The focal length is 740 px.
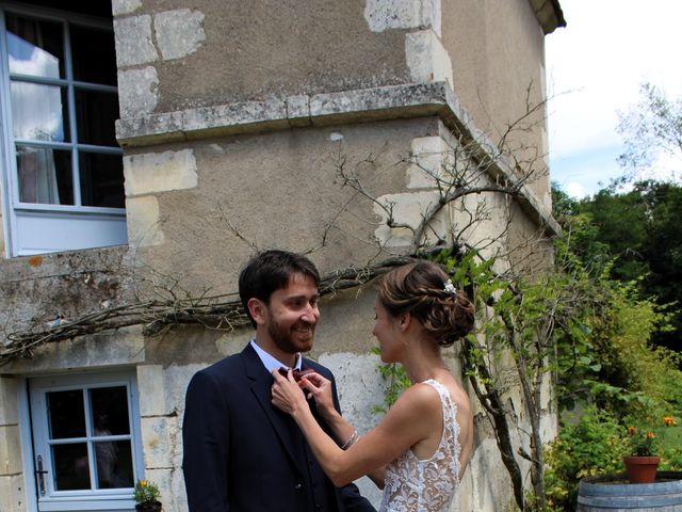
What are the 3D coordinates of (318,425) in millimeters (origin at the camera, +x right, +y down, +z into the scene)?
(-67, 492, 2156)

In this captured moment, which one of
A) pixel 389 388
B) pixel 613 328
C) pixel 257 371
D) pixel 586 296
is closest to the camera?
pixel 257 371

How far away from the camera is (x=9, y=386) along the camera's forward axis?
4.27 m

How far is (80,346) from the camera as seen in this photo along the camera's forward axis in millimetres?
4086

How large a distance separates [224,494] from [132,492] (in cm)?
233

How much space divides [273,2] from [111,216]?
1748 millimetres

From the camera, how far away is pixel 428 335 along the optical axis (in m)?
2.17

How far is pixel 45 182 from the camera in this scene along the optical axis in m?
4.59

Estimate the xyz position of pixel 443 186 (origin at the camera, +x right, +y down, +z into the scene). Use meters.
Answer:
(0.52, -0.35, 3.76)

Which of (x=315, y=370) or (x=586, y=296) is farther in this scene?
(x=586, y=296)

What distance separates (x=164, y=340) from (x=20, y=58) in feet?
6.87

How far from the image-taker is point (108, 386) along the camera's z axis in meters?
4.26

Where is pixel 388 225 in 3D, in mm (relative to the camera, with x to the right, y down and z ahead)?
(236, -151, 3686)

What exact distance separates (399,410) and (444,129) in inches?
82.9

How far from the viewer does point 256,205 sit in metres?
3.89

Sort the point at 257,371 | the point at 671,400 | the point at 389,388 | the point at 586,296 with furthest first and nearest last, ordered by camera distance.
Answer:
the point at 671,400 > the point at 586,296 > the point at 389,388 > the point at 257,371

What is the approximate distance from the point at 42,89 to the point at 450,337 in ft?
11.8

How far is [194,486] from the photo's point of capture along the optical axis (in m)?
2.04

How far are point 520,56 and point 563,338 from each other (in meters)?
2.45

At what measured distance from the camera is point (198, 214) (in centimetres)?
396

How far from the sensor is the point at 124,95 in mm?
4082

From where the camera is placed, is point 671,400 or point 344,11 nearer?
point 344,11

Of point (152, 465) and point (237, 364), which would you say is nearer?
point (237, 364)
